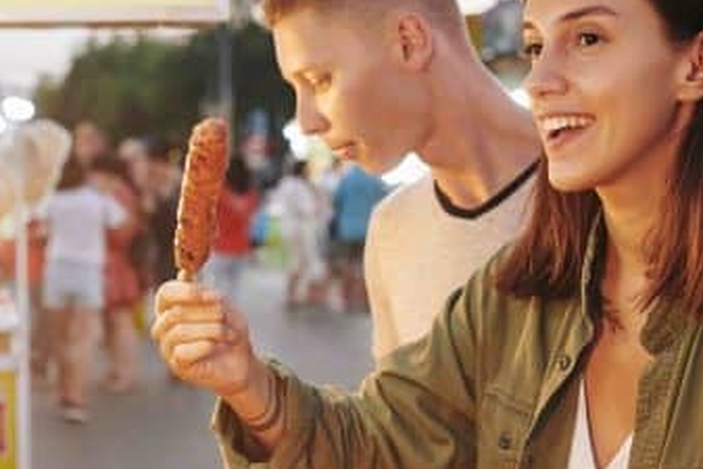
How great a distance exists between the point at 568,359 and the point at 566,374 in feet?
0.11

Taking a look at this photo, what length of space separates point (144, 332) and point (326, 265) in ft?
19.3

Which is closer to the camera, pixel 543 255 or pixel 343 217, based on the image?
pixel 543 255

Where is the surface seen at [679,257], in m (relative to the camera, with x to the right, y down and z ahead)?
(0.57, 0.04, 2.40)

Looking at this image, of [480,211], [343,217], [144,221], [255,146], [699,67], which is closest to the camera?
[699,67]

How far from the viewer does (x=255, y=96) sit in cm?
6748

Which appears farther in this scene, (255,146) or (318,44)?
(255,146)

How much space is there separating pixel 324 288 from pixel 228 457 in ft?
75.9

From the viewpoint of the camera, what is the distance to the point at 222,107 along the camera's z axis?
168 ft

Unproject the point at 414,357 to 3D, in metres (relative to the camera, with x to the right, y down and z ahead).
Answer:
(0.13, 0.26, 2.88)

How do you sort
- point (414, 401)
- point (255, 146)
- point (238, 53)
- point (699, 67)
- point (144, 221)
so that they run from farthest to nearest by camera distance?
1. point (238, 53)
2. point (255, 146)
3. point (144, 221)
4. point (414, 401)
5. point (699, 67)

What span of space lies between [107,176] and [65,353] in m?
2.10

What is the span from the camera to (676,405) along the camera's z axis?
2335 millimetres

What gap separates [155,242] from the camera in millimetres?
18789

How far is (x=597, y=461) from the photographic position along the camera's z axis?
2.47m

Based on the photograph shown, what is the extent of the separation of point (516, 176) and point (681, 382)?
1358 mm

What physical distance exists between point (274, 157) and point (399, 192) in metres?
60.0

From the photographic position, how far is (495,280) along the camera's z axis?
281 cm

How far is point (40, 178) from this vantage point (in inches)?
452

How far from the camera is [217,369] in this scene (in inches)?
99.4

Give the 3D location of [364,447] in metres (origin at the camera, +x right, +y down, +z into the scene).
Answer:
(0.03, 0.43, 2.75)

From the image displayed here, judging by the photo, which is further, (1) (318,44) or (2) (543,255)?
(1) (318,44)

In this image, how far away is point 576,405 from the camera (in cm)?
253
